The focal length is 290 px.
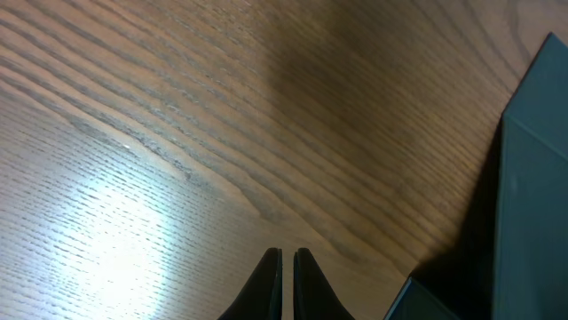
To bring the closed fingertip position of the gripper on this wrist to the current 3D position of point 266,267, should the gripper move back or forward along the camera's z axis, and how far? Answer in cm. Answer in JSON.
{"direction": "back", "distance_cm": 1.7}

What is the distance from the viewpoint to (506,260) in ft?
0.692

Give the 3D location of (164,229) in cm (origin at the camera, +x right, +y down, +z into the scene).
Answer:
(-8.7, 5.0, 20.6)

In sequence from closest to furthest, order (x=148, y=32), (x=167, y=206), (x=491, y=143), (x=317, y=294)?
1. (x=317, y=294)
2. (x=148, y=32)
3. (x=167, y=206)
4. (x=491, y=143)

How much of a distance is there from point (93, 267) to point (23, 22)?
0.159 meters

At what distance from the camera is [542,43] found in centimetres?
24.5

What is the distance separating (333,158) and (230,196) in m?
0.083

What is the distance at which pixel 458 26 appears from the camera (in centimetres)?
22.5

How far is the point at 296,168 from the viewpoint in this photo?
0.219 m

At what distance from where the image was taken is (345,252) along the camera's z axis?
0.799 ft

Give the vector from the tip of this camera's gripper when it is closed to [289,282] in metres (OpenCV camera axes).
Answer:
(0.004, 0.066, 0.141)

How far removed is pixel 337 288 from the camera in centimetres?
24.9

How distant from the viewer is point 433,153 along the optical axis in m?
0.243

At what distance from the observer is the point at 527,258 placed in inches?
8.73

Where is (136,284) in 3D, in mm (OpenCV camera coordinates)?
(-110, 91, 210)

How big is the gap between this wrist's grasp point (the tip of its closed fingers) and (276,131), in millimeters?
127

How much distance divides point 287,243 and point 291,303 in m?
0.056

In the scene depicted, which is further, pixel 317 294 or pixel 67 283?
pixel 67 283

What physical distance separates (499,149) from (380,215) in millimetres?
126

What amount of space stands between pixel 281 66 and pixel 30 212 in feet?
0.627

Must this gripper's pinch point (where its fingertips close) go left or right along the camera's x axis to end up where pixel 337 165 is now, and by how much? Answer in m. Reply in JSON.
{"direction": "right", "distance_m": 0.041}

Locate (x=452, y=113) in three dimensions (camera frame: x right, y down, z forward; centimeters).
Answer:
(13.9, -3.9, 23.9)

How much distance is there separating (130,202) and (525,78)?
33.5 centimetres

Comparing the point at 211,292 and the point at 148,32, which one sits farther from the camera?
the point at 211,292

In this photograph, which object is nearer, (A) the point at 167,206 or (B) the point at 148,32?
(B) the point at 148,32

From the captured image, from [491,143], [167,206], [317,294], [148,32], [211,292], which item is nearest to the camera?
[317,294]

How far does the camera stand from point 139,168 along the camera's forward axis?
19.4 cm
